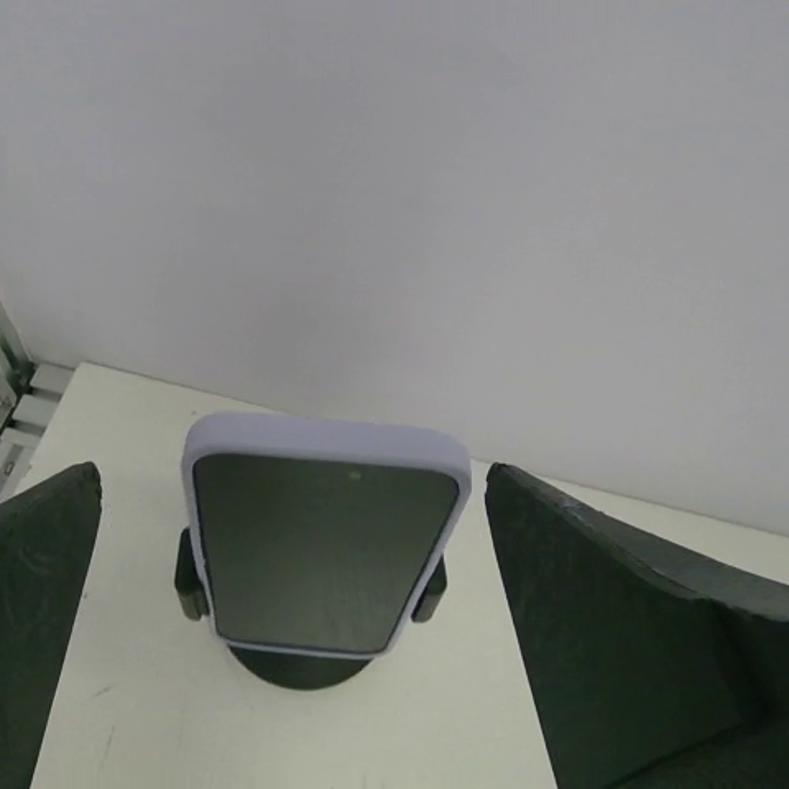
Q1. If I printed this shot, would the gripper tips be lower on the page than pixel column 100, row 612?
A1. no

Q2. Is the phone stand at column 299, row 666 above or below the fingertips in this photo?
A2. below

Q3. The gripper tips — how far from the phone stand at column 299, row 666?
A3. 264 millimetres

